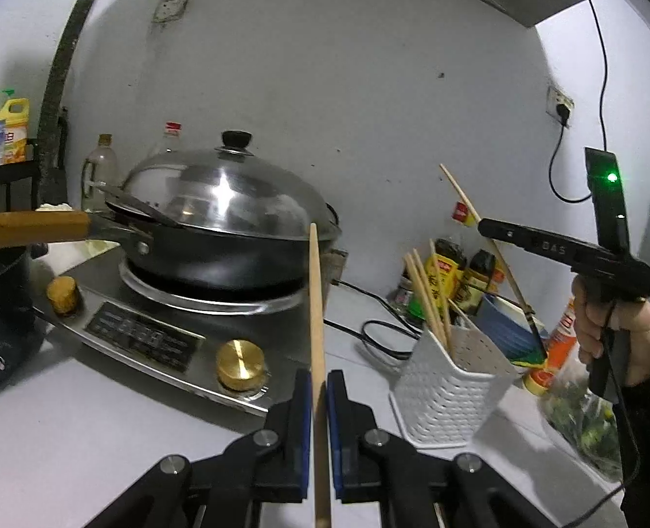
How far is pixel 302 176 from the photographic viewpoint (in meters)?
0.628

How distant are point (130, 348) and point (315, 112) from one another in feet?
1.836

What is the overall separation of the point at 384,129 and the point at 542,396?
62.7cm

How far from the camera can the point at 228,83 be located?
0.564 m

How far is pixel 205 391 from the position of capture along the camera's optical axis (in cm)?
21.6

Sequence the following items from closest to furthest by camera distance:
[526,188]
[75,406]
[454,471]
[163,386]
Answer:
[454,471] < [75,406] < [163,386] < [526,188]

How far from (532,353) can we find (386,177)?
18.08 inches

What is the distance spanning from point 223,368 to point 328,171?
502mm

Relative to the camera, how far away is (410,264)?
321 mm

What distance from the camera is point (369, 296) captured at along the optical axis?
669 mm

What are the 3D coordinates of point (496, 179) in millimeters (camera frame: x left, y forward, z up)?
(-398, 599, 207)

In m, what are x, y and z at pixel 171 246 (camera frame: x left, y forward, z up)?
(0.138, 0.245, 0.019)

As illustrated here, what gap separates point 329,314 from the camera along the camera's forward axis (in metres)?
0.538

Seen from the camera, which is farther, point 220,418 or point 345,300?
point 345,300

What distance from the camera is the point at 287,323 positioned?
12.47 inches

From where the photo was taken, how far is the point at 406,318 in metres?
0.598

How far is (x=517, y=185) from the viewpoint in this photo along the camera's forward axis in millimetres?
597

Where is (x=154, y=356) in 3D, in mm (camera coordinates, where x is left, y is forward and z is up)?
(153, 227, -79)

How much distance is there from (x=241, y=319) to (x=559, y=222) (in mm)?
791

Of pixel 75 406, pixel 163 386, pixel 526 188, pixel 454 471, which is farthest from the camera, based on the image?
pixel 526 188

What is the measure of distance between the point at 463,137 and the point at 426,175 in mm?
131

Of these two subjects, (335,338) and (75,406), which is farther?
(335,338)
